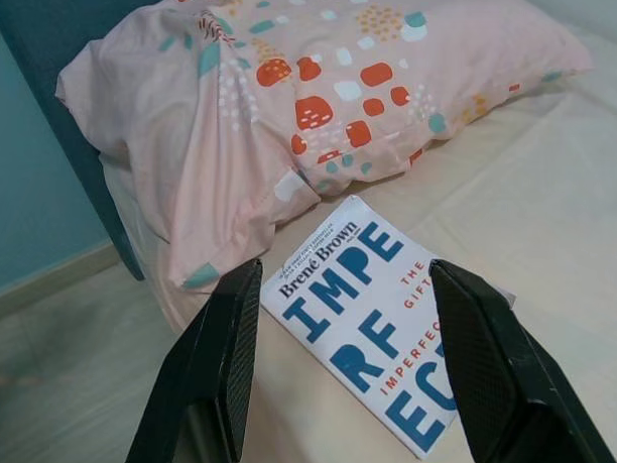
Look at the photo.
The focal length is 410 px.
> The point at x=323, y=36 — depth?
41.8 cm
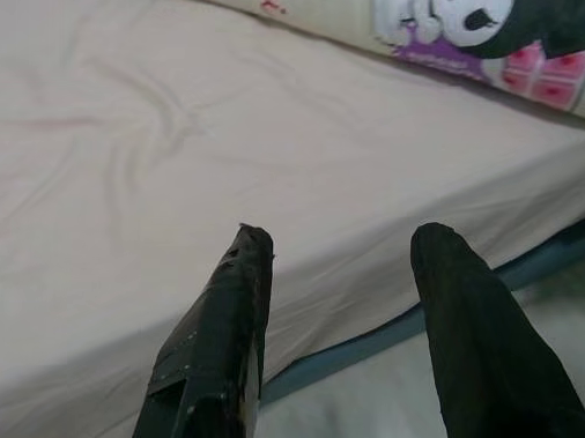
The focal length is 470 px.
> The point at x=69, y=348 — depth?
40.1 cm
